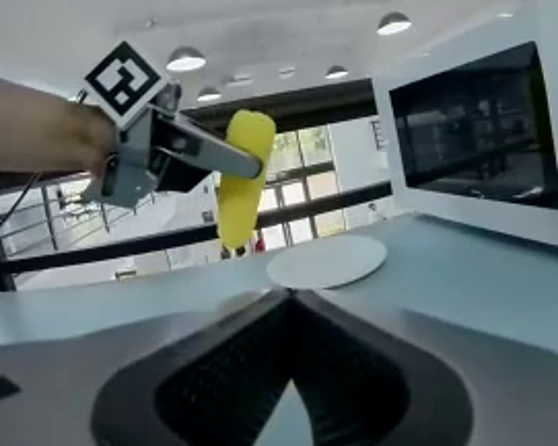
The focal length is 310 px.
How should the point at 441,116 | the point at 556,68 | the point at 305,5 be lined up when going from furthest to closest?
the point at 305,5 → the point at 441,116 → the point at 556,68

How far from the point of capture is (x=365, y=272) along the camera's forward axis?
0.347 m

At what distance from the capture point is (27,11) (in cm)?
276.8

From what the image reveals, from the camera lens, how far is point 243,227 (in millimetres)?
359

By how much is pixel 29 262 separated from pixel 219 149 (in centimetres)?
58.8

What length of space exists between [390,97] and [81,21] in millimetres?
5416

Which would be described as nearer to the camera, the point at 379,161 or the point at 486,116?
the point at 486,116

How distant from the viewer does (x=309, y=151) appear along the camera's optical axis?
809.4 centimetres

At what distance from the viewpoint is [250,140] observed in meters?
0.316

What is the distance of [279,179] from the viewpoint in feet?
27.217

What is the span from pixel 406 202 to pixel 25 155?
0.519m

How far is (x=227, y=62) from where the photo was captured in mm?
6101

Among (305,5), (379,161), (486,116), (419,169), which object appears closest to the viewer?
(486,116)

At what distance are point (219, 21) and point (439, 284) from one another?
589.9cm

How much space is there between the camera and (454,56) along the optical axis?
294mm

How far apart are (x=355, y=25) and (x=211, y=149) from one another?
6933 mm

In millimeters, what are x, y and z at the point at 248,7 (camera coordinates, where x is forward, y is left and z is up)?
(4483, 590, 3653)

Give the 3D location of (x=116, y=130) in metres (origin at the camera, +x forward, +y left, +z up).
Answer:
(0.271, 0.157, 0.081)

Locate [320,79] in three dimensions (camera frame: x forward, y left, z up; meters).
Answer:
(6.927, -0.993, 3.447)

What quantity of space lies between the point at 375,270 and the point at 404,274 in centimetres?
3.6

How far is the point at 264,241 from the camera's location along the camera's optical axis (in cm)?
892.3

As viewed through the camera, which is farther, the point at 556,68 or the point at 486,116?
the point at 486,116
